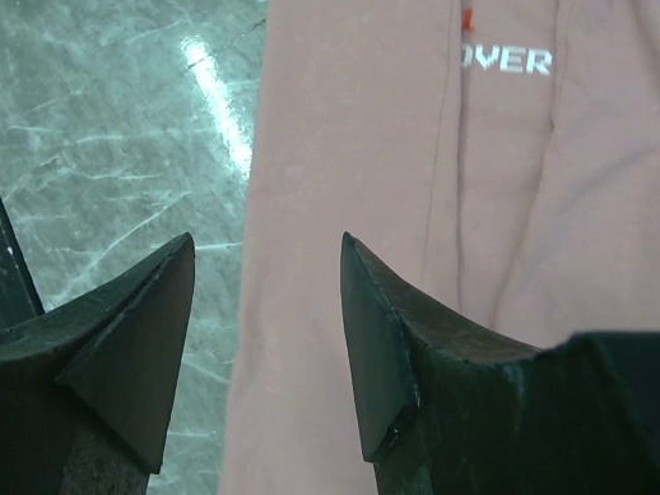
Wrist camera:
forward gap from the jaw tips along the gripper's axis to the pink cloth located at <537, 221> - 0.085 metres
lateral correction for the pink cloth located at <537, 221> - right
